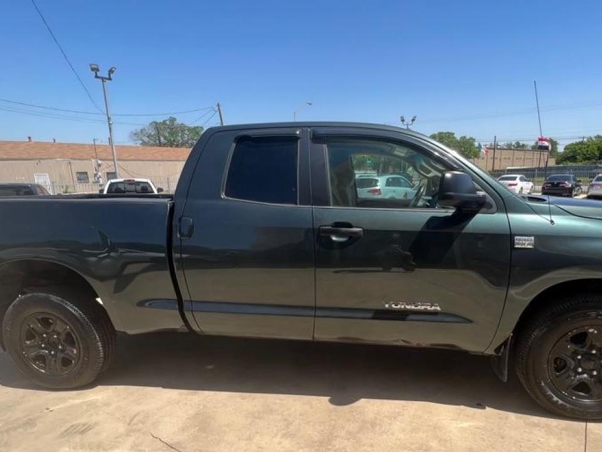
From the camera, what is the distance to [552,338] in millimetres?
2698

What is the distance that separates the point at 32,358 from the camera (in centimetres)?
356

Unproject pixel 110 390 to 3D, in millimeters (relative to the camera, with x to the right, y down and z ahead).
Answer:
(-1463, 1278, 3524)

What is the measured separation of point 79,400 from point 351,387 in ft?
6.64

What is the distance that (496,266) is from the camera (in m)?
2.70

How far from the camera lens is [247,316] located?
10.3 feet

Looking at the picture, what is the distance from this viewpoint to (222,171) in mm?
3239

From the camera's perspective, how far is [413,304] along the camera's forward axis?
112 inches

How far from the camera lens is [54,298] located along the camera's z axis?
3.44m

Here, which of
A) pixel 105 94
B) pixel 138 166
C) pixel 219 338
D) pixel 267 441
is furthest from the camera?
pixel 138 166

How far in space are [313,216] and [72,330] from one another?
79.8 inches

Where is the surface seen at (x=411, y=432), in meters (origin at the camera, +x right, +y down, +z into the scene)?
(0.70, 1.31, 2.70)

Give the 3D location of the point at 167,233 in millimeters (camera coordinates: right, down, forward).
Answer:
(-901, 62, 3185)

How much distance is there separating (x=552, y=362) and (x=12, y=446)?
346 cm

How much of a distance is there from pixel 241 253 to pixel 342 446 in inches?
54.8

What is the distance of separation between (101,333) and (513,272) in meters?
2.97

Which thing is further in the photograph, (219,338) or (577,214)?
(219,338)

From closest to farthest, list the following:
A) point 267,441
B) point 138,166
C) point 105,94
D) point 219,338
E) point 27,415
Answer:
point 267,441 < point 27,415 < point 219,338 < point 105,94 < point 138,166

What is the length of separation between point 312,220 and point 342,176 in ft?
1.26

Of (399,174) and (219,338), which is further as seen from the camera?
(219,338)

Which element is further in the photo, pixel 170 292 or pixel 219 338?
pixel 219 338

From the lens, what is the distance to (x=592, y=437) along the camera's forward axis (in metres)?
2.56

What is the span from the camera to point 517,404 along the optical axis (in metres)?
2.98
